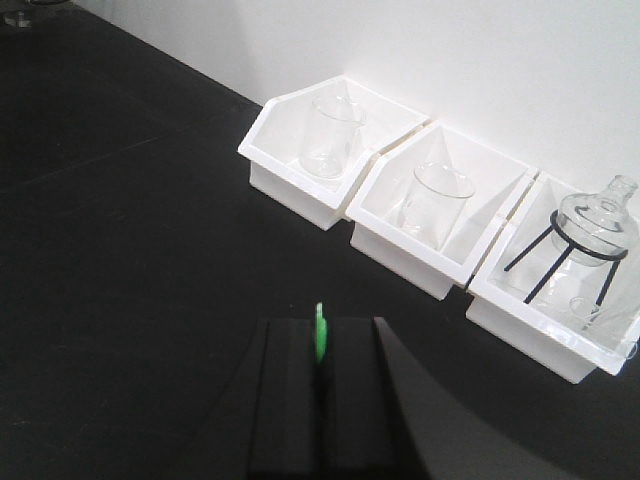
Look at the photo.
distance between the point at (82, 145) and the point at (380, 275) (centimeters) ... 40.7
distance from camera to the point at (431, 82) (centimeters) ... 68.3
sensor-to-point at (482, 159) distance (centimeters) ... 67.7
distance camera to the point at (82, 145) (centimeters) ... 63.0
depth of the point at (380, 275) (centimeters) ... 57.3
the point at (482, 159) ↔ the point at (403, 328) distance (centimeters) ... 28.7
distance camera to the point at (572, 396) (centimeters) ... 50.4
